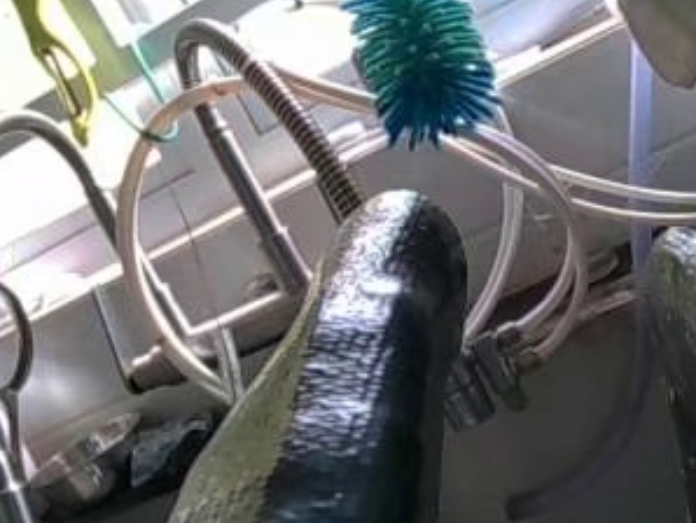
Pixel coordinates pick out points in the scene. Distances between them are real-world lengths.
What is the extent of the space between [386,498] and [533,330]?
0.41 metres

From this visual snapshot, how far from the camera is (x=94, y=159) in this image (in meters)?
0.64

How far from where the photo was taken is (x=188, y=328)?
638 millimetres

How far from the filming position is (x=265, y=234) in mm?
571

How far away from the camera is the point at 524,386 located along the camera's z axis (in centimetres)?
46.0

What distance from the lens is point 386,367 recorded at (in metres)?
0.07

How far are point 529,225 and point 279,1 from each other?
224mm

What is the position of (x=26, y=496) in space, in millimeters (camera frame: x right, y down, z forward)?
(-153, 113, 477)

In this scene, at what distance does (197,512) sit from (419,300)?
1.00 inches

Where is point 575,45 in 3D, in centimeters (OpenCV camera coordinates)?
(12.5, -11.9, 49.7)

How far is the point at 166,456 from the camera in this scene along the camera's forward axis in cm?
60.2

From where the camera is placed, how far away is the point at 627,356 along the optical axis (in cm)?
44.5

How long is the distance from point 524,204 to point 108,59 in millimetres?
301

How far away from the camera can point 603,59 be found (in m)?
0.49

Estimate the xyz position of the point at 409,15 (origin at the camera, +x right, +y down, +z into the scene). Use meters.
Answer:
(0.028, -0.108, 0.406)

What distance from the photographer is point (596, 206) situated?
46.6 cm
